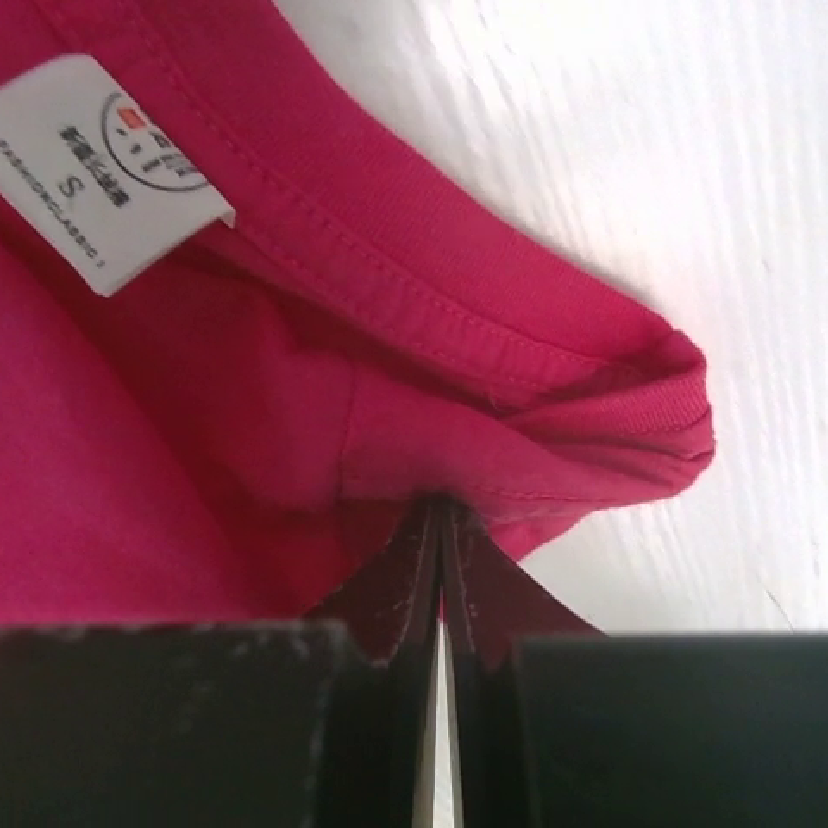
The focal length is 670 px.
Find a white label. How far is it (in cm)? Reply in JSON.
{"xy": [61, 142], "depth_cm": 10.2}
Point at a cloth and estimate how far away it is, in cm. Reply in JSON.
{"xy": [188, 447], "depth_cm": 12.8}
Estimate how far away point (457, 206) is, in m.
0.12
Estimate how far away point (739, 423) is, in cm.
15.7
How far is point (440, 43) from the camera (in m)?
0.11
